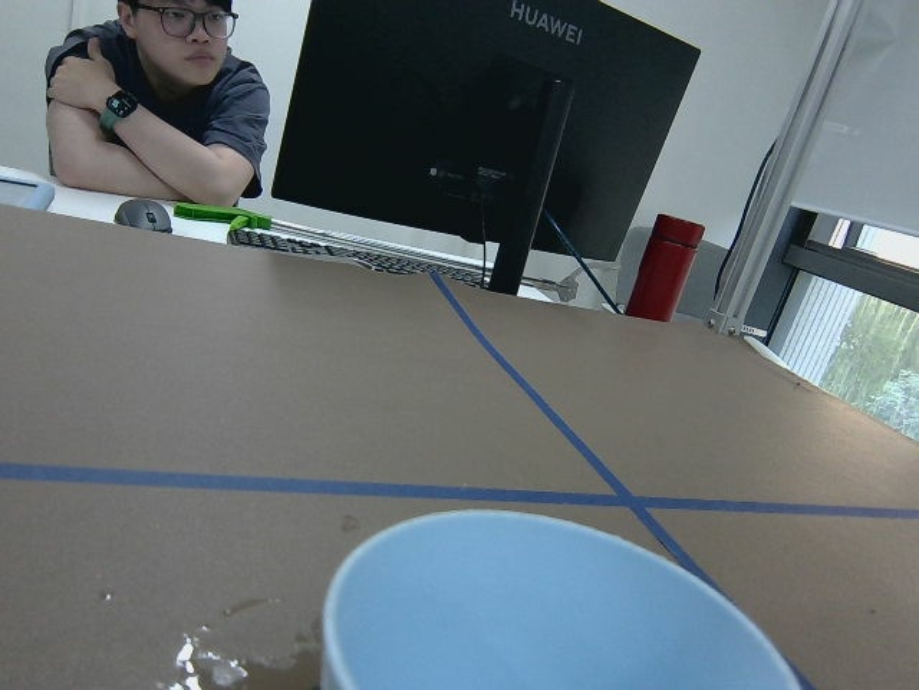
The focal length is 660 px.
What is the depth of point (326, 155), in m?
0.73
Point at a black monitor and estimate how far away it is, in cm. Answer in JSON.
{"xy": [438, 114], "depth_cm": 75.9}
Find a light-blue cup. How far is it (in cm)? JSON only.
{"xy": [467, 600], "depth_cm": 17.1}
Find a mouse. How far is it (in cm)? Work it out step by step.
Position in the image: (145, 214)
Edges: (119, 209), (169, 219)
Size in the image = sqrt((169 - 119)^2 + (219 - 209)^2) = 51 px
Real size: about 7.0 cm
Distance from the camera = focal length * real size / size in the image = 660 * 7.0 / 51 = 90.6 cm
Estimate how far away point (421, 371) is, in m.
0.45
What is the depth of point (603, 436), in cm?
42.3
